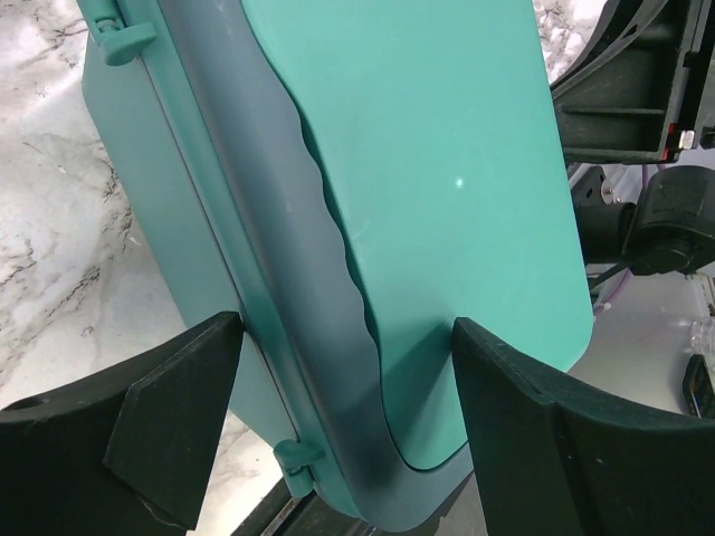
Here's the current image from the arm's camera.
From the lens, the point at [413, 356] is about 14.0 centimeters away.
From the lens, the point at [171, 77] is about 10.9 centimeters away.
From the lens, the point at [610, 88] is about 23.2 centimeters away.
